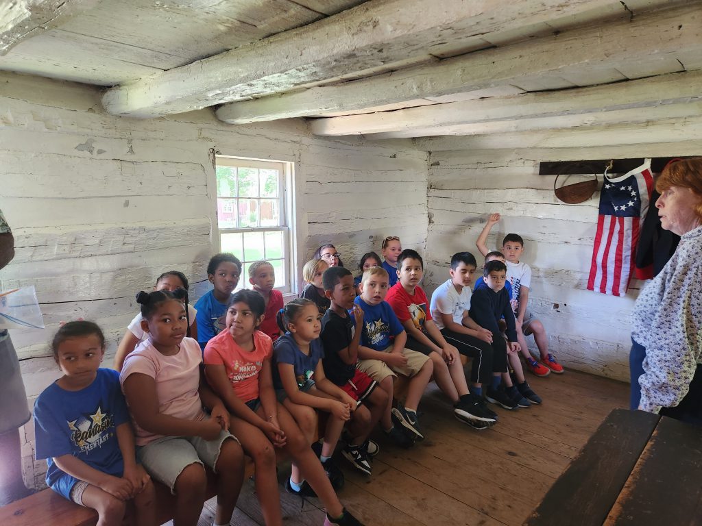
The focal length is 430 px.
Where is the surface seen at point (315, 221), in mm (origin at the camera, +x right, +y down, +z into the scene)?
(-329, -379, 3918)

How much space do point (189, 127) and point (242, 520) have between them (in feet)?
8.02

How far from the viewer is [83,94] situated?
97.1 inches

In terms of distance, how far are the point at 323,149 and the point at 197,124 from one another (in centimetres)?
126

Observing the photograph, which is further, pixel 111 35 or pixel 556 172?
pixel 556 172

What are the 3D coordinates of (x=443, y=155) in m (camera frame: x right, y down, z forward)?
(1.09, -1.28, 5.07)

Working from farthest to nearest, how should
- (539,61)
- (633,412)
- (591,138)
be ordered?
(591,138)
(539,61)
(633,412)

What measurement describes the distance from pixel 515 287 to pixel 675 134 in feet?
5.94

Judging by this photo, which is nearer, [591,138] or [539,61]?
[539,61]

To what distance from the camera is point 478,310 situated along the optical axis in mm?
3568

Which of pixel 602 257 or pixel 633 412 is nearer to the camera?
pixel 633 412

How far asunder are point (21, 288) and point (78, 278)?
0.93 ft

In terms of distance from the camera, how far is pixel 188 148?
2961mm

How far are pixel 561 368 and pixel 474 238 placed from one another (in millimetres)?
1628

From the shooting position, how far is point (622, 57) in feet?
5.27

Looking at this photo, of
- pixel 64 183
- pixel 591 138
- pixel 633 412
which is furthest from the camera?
pixel 591 138

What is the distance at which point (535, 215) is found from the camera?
450 cm

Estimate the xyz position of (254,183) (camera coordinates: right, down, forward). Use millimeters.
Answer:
(-797, -661, 3551)

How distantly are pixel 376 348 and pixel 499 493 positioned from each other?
3.63 ft

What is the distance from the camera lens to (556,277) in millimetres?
4438

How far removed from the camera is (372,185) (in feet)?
14.8

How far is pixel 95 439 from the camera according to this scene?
168 centimetres

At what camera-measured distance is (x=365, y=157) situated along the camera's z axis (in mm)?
4410
